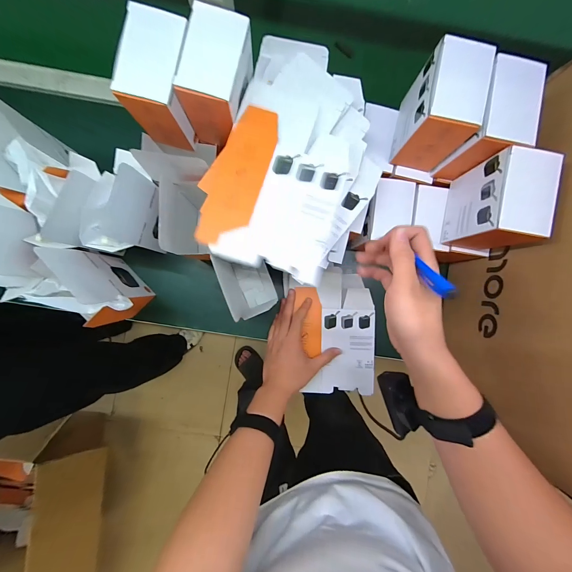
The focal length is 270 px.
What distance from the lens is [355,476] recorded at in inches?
16.98

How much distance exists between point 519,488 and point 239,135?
0.463 m

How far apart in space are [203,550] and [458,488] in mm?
256

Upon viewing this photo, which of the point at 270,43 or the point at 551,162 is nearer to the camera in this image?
the point at 551,162

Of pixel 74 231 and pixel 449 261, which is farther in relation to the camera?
pixel 449 261

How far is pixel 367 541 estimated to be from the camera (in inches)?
12.88

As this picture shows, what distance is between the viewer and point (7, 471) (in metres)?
1.104

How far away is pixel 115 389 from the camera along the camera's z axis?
827 millimetres

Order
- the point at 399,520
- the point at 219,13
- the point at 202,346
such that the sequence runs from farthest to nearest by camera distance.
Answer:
the point at 202,346
the point at 399,520
the point at 219,13

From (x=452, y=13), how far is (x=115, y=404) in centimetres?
183.9

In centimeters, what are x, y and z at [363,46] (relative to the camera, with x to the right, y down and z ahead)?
(15.3, -47.1, 54.0)

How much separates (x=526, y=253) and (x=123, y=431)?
1.571 meters

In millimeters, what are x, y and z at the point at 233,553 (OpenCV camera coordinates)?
(-52, 264, 271)

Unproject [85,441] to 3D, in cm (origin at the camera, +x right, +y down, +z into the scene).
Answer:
(-89.7, 69.3, 122.6)

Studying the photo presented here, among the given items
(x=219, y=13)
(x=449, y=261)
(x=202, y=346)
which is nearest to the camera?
(x=219, y=13)

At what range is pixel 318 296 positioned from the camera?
50.6 centimetres

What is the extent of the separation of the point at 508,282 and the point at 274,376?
0.375m

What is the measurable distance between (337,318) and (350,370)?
0.320 feet

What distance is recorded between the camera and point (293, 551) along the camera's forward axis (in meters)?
0.331

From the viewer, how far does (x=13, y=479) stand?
1.129 m

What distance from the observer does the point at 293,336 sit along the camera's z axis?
0.478 m

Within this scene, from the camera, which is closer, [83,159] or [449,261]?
[83,159]

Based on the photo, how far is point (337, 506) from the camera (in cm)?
37.7
